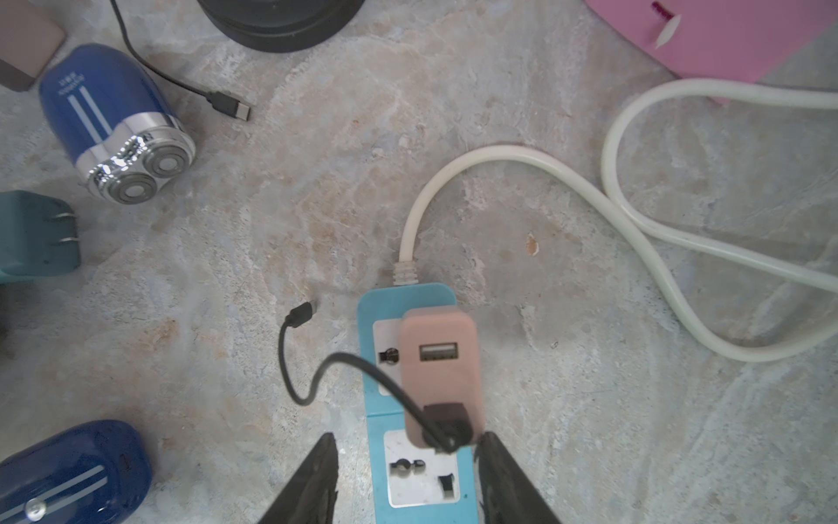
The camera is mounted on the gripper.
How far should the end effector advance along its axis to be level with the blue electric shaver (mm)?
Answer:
99 millimeters
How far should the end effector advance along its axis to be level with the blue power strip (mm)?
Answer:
25 millimeters
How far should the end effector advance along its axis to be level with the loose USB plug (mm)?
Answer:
134 millimeters
